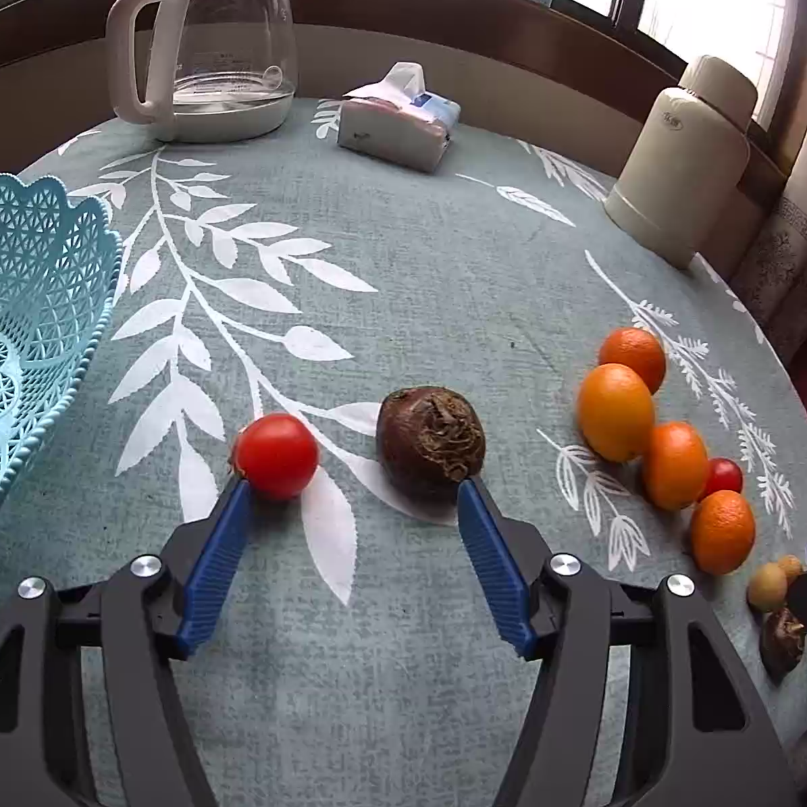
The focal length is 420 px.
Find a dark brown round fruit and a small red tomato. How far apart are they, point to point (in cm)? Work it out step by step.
Dark brown round fruit: pixel (429, 433), depth ≈ 13.4 cm
Small red tomato: pixel (275, 451), depth ≈ 11.7 cm
Difference across the image ≈ 4.7 cm
Depth difference = 13.4 - 11.7 = 1.7 cm
Straight-line distance = √(difference across the image² + depth difference²) = √(4.7² + 1.7²) = 5.0 cm
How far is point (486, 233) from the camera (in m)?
0.26
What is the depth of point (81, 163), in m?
0.25
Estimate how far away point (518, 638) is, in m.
0.06
